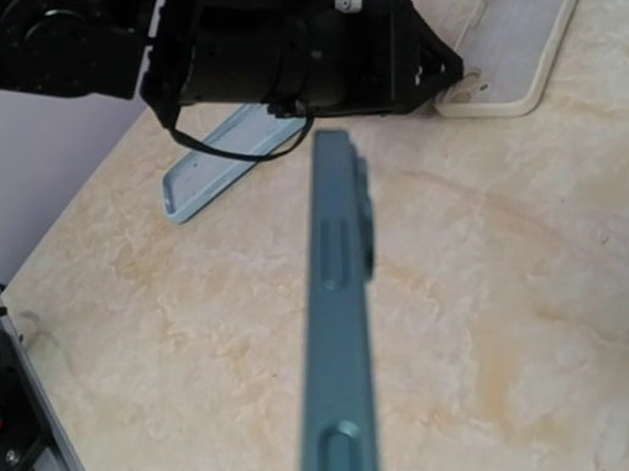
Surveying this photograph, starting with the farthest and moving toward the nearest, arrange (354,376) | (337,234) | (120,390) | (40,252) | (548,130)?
1. (40,252)
2. (120,390)
3. (548,130)
4. (337,234)
5. (354,376)

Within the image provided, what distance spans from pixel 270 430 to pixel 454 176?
0.611 feet

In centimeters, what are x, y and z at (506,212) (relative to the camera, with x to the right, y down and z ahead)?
(10.6, -1.3, 34.1)

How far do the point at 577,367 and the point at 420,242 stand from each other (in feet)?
0.409

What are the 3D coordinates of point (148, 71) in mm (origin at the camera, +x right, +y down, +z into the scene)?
(-86, -85, 316)

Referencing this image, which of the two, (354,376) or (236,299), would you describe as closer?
(354,376)

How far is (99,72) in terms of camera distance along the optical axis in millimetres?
283

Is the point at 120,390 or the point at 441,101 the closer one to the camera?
the point at 441,101

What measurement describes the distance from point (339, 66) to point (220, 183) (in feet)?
0.644

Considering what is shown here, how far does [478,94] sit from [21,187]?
21.24 inches

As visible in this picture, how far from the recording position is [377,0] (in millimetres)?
338

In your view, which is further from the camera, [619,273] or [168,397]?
[168,397]

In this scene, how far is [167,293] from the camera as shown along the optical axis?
1.574ft

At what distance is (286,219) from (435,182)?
11.7 centimetres

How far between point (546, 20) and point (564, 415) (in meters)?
0.276

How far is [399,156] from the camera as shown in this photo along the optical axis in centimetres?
41.7

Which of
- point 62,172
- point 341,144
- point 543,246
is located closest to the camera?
point 341,144

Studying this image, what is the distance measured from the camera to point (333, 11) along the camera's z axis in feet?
1.124

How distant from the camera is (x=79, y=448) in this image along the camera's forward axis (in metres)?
0.438

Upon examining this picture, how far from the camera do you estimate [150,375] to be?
43.8 centimetres

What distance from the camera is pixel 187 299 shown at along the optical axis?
1.515ft

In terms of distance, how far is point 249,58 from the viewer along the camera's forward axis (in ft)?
1.010

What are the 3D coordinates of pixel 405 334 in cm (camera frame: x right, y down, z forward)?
(4.9, 5.3, 33.5)
